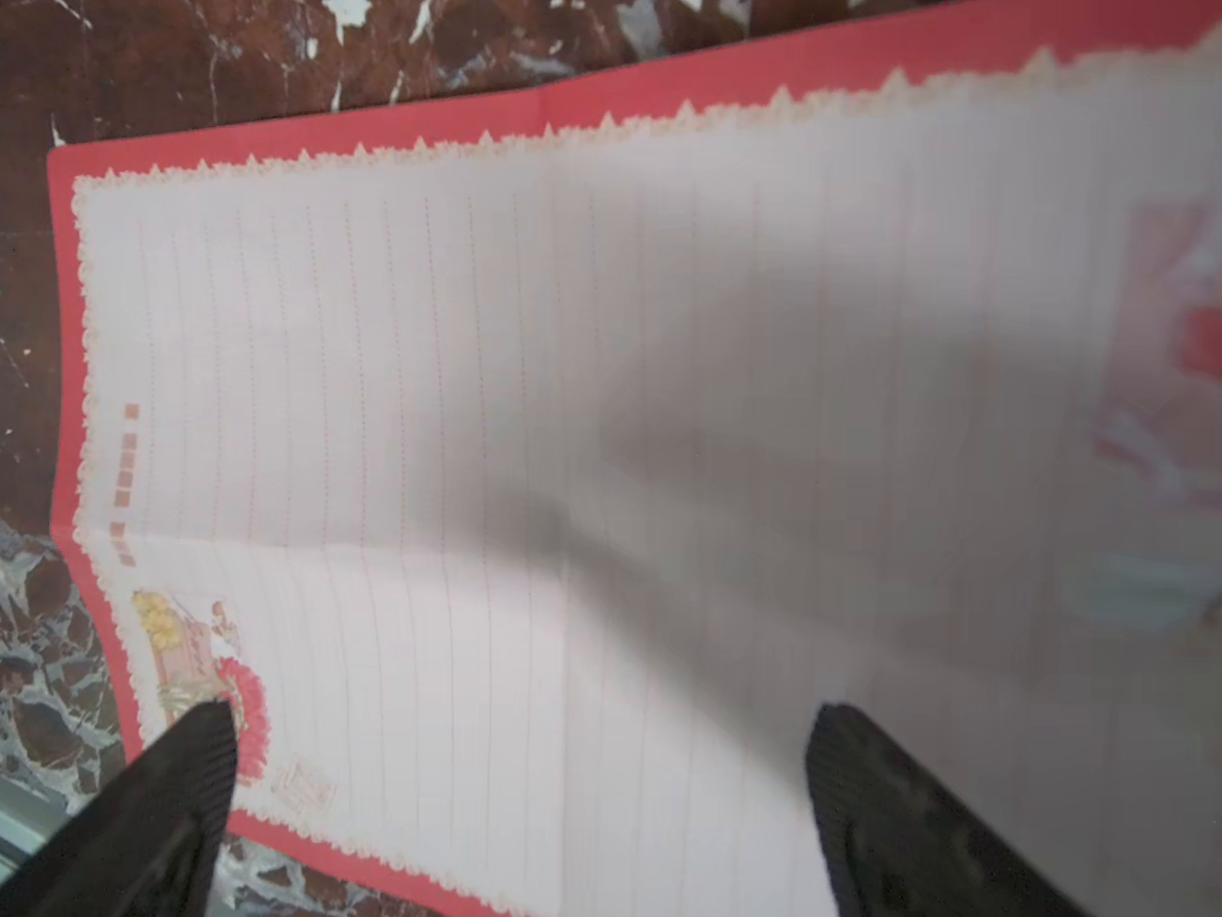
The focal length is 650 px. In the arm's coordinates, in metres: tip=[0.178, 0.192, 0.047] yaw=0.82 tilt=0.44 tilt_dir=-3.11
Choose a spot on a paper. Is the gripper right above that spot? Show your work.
Paper: pixel (611, 416)
Spot straight below the gripper: (581, 603)
Offset right in the picture ≈ 0.006 m
Offset up in the picture ≈ 0.037 m
Picture right, in the arm's axes = (cos(yaw), sin(yaw)) = (cos(0.82), sin(0.82)) = (0.682, 0.731)
Picture up, in the arm's axes = (-sin(yaw), cos(yaw)) = (-0.731, 0.682)
Move = offset right × picture right + offset up × picture up = 0.006 × (0.682, 0.731) + 0.037 × (-0.731, 0.682) = (-0.023, 0.030) m
Target = tip + move = (0.178, 0.192) + (-0.023, 0.030) = (0.155, 0.222) m
Distance to move = √((-0.023)² + 0.030²) = 0.038 m
Lined up (within 0.02 m)? 0.038 ≥ 0.02, so no
